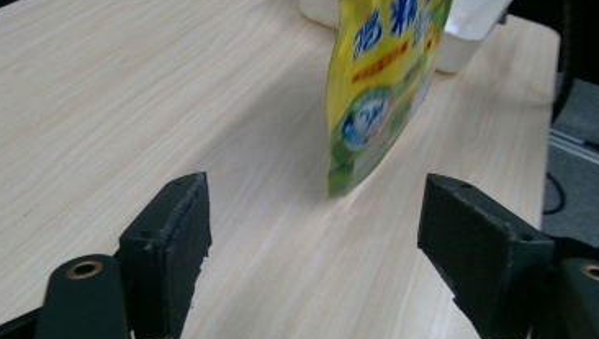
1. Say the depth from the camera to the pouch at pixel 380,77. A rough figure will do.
Roughly 20 centimeters
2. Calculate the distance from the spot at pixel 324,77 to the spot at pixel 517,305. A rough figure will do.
Roughly 34 centimeters
